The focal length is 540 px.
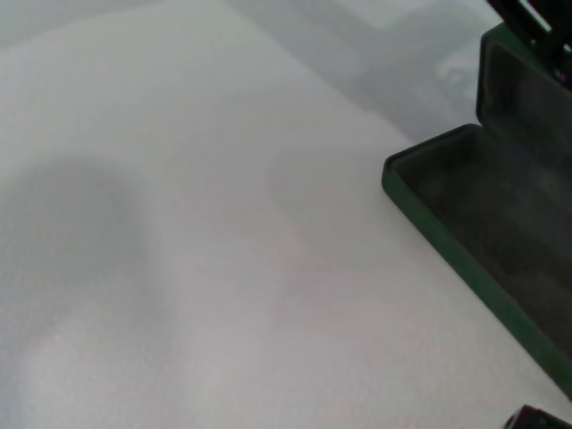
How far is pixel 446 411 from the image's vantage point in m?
0.208

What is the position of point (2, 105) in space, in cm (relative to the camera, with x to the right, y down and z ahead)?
(-16.2, -6.2, 30.6)

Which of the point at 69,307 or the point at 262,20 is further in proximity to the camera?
the point at 262,20

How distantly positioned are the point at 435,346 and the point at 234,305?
0.086 metres

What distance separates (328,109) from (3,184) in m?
0.175

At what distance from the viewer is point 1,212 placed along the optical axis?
261 millimetres

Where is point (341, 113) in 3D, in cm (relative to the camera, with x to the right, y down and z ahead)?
(2.8, -5.8, 30.8)

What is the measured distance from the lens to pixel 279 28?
1.170ft

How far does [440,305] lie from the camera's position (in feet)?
0.774

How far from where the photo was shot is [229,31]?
353 mm

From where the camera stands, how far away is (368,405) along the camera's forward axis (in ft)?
0.685

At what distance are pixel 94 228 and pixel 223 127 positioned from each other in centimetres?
8.9

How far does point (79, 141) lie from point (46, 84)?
55mm

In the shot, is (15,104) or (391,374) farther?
(15,104)

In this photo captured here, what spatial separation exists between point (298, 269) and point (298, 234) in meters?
0.019

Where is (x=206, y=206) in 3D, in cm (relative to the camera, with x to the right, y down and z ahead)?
(-4.2, -0.5, 26.6)

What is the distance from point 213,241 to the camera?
25.3 centimetres

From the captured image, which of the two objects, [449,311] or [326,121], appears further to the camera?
[326,121]

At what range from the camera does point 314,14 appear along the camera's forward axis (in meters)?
0.367

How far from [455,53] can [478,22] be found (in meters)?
0.040

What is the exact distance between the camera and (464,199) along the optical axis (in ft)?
0.844
